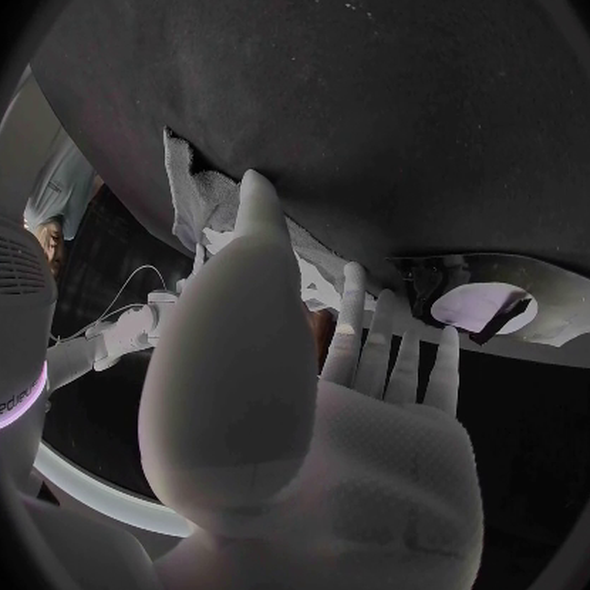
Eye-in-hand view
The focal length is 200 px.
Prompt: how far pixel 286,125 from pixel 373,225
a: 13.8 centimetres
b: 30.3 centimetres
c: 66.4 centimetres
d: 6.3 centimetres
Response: d

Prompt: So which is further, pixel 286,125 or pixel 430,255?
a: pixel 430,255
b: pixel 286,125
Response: a

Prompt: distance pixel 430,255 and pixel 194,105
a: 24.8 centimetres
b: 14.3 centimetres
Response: b

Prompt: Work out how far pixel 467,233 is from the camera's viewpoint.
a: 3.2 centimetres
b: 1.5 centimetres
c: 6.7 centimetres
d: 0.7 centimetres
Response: c

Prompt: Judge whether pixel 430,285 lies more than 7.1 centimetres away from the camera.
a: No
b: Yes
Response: b

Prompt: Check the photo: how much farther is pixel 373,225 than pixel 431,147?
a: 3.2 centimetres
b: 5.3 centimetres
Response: b

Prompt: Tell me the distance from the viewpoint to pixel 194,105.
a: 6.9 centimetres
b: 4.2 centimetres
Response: a

